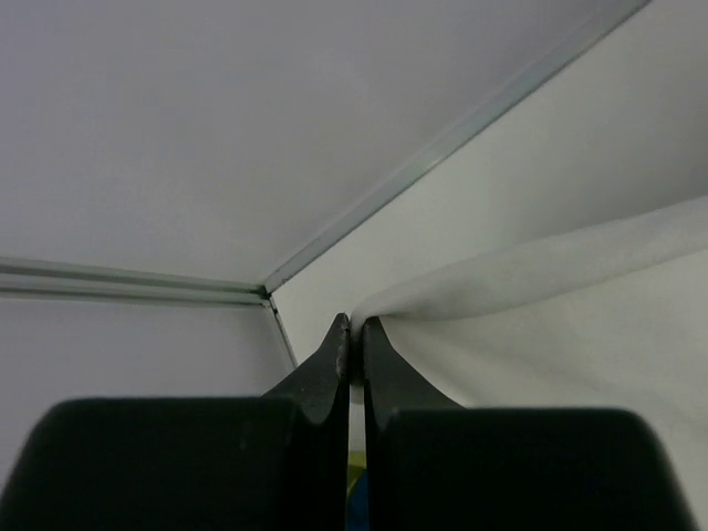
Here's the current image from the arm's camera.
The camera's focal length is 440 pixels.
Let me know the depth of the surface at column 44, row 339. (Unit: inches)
~17.3 inches.
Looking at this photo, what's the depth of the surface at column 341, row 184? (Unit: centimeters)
~54.6 centimeters.
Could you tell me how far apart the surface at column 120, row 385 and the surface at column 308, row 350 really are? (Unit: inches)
~9.5 inches.
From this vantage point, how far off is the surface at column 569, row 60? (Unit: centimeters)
~47.3 centimeters.
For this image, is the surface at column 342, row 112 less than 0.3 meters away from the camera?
No.
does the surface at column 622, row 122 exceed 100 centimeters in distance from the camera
No.
